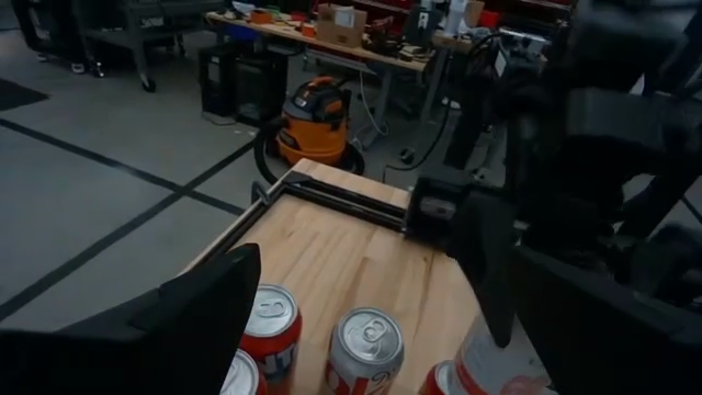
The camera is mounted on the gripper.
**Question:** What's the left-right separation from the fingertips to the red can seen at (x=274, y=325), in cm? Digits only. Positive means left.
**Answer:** 7.4

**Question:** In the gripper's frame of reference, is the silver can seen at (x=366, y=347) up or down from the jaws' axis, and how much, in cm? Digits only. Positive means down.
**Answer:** 15.2

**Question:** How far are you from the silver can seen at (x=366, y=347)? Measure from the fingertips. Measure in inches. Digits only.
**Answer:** 7.9

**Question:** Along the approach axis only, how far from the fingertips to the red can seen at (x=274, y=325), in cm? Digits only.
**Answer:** 13.8

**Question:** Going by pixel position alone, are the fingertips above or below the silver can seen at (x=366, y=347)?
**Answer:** above

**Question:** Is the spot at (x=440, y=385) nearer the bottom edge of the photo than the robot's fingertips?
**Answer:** yes

